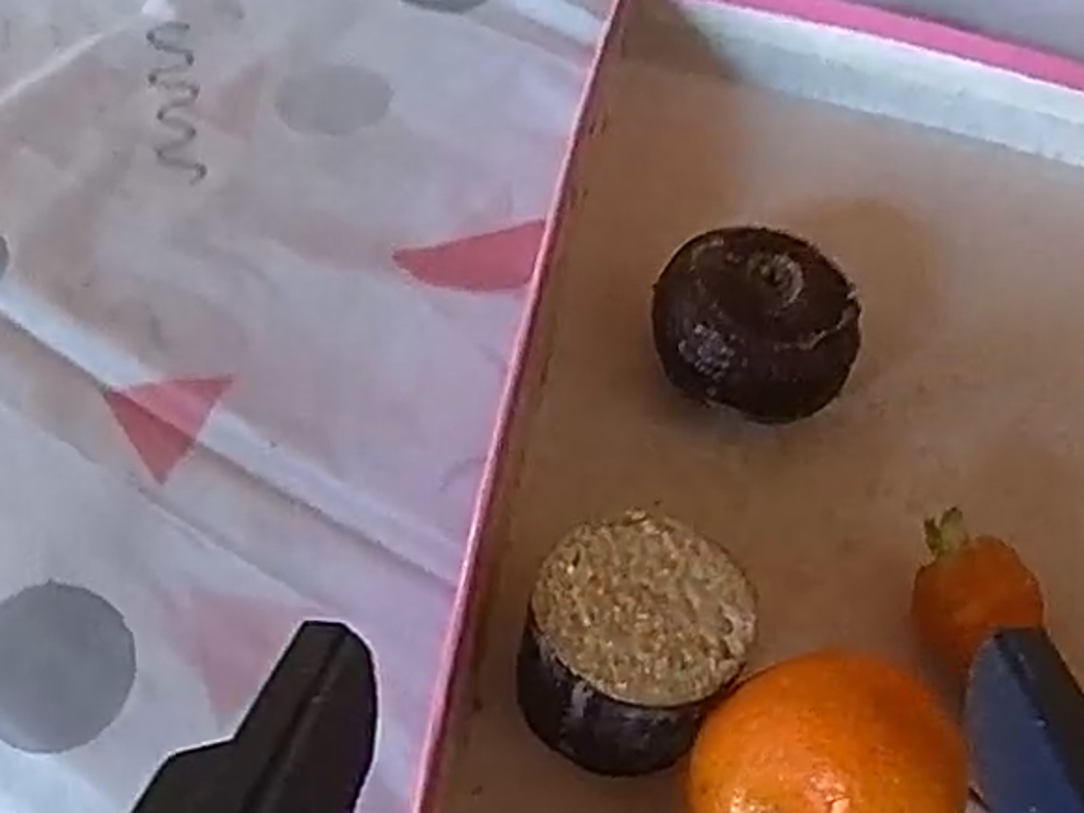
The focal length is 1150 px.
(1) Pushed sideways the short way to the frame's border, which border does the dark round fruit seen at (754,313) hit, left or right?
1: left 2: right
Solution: 2: right
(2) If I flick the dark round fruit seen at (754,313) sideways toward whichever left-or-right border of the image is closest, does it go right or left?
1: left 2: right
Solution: 2: right
